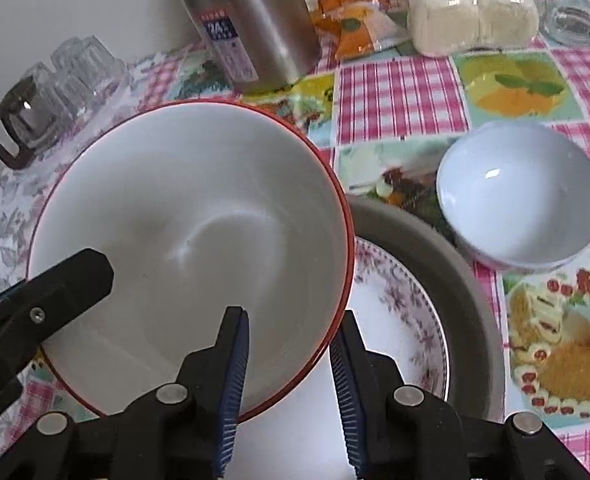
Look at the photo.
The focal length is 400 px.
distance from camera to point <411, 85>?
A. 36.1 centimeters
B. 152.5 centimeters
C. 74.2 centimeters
A. 36.1 centimeters
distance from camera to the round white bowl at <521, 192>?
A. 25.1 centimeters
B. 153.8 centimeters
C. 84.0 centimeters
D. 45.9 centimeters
A. 25.1 centimeters
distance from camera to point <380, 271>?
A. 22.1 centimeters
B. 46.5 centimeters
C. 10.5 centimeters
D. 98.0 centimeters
A. 22.1 centimeters
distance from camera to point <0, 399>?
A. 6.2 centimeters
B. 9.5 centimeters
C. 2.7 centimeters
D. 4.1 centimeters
A. 6.2 centimeters
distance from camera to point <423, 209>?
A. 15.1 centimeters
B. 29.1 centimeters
B. 29.1 centimeters
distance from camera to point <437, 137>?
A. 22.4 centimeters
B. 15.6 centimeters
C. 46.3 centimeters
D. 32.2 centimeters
D. 32.2 centimeters
